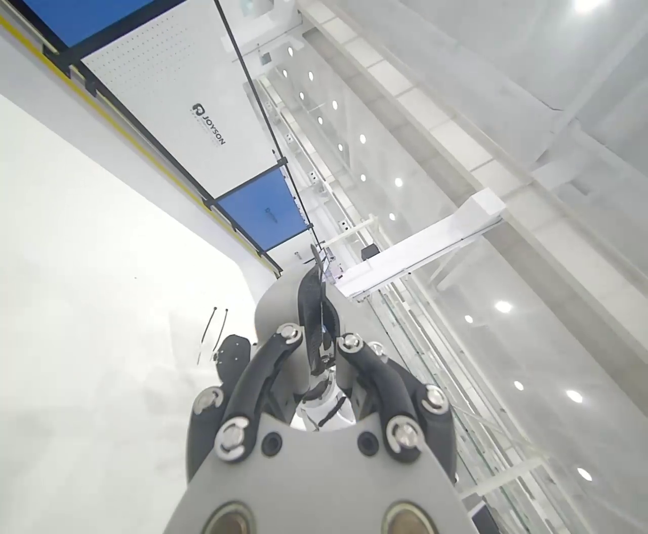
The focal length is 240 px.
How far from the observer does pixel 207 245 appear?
628 millimetres

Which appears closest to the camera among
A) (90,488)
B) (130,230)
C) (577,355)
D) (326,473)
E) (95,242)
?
(326,473)

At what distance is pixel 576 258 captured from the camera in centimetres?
209.6

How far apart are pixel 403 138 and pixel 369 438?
179.04 inches

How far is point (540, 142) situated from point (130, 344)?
11.340 ft

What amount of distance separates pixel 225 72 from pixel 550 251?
3.25 metres

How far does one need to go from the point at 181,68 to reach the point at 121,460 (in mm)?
2275

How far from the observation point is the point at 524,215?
233.7 cm

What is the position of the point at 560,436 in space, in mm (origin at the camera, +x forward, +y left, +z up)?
(3004, -3382, -2164)

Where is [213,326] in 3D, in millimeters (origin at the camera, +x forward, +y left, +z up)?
(477, 218, -95)

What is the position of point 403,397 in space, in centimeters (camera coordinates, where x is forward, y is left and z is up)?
(6.9, -2.6, -3.5)

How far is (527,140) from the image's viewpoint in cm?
232.2

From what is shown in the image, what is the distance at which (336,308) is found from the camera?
110 millimetres

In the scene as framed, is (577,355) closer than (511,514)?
Yes

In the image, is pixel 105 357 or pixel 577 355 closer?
pixel 105 357

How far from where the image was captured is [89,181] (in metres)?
0.34

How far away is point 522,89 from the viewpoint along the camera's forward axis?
7.135ft

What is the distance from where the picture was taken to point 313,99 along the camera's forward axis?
5.25 metres

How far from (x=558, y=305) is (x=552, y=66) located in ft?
7.74

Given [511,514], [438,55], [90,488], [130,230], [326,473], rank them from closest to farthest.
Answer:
[326,473], [90,488], [130,230], [438,55], [511,514]

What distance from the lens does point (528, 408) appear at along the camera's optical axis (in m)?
3.42

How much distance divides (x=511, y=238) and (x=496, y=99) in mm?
1574

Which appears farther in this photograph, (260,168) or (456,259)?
(456,259)
